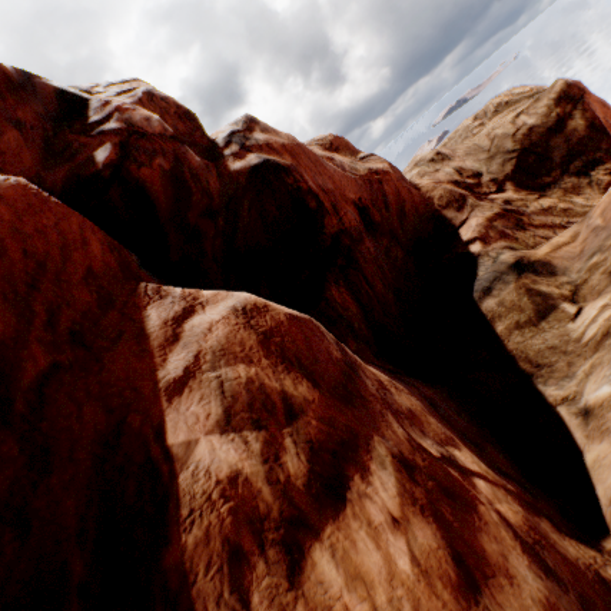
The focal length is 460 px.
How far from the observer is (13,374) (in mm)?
4052

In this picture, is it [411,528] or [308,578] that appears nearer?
[308,578]

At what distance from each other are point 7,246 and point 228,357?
2.35 meters

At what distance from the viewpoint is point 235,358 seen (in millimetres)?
4521

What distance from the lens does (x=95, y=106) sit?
890 cm

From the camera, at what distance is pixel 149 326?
4871 mm

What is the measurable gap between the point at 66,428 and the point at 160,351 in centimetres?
103

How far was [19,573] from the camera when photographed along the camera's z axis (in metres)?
3.14

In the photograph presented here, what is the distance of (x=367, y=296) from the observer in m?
9.63

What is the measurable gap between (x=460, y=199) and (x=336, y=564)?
40.6ft

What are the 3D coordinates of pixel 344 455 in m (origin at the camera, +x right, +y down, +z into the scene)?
(0.33, 1.26, 3.87)

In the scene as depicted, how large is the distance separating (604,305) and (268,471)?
6474 millimetres

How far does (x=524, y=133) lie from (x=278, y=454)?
15.9m

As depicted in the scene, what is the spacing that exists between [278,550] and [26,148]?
709cm

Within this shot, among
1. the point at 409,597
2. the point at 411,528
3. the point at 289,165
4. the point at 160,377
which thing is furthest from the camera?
the point at 289,165

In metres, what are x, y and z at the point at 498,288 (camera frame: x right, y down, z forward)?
(4.11, -0.37, 9.52)

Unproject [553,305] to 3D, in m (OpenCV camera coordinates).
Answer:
(4.73, -0.01, 8.53)

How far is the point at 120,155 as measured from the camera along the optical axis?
300 inches

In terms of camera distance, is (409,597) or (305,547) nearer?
(409,597)

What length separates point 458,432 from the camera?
20.9 feet

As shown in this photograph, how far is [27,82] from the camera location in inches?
323

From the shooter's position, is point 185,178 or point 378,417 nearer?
point 378,417

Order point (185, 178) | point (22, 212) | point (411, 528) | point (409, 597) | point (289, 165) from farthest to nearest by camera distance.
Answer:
point (289, 165) > point (185, 178) > point (22, 212) > point (411, 528) > point (409, 597)
